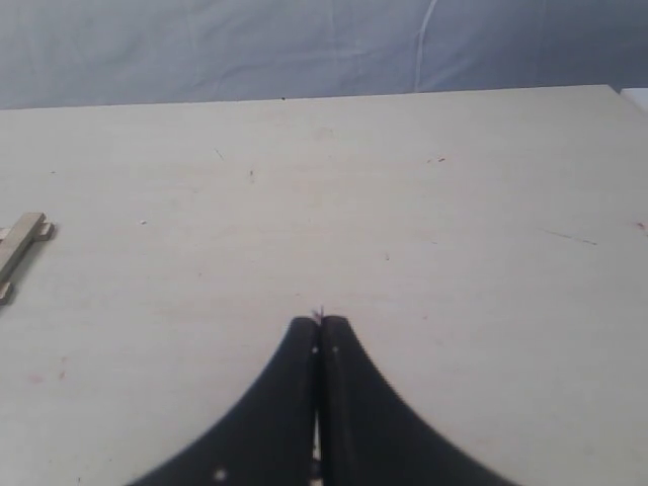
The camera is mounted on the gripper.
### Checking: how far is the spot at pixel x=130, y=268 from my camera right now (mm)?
approximately 403 mm

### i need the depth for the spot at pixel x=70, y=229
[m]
approximately 0.447 m

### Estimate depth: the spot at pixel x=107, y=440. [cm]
approximately 28.7 cm

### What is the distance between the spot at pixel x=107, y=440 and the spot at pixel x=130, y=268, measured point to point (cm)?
approximately 14.9 cm

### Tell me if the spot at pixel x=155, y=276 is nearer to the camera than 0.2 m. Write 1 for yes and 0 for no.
0

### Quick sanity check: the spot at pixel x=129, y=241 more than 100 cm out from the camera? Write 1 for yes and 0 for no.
0

